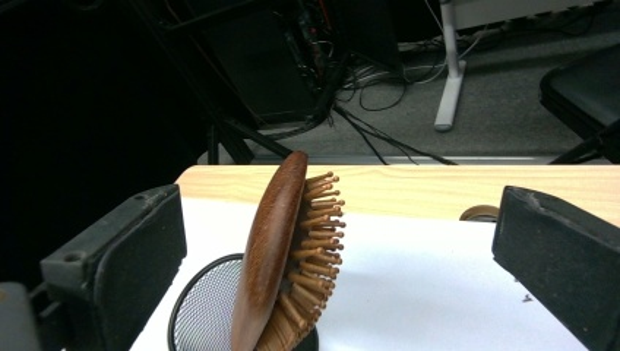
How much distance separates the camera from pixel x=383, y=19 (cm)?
158.4
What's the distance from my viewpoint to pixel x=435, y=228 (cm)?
31.9
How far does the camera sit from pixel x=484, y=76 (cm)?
149.9
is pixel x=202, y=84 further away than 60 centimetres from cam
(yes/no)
yes
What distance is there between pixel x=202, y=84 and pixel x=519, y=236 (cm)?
155.8
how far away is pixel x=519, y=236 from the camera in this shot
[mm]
80
